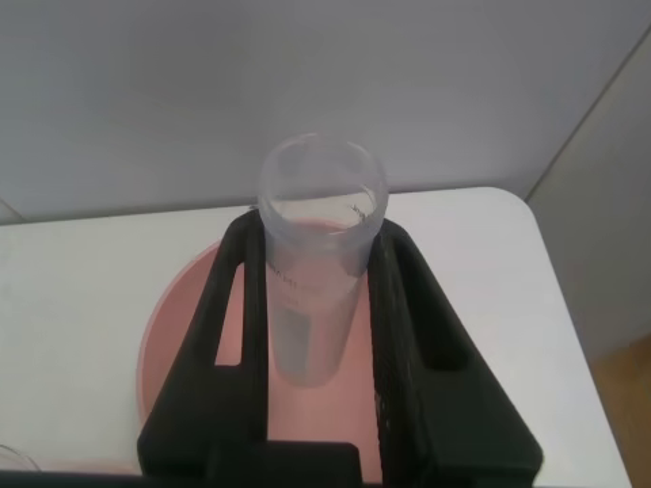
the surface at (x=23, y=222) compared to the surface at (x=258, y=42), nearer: The surface at (x=258, y=42)
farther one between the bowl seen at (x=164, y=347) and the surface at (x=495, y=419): The bowl seen at (x=164, y=347)
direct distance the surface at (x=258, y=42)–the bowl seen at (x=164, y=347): 15.9 cm
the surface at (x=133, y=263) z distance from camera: 30.8 cm
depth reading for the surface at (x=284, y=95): 24.6 cm
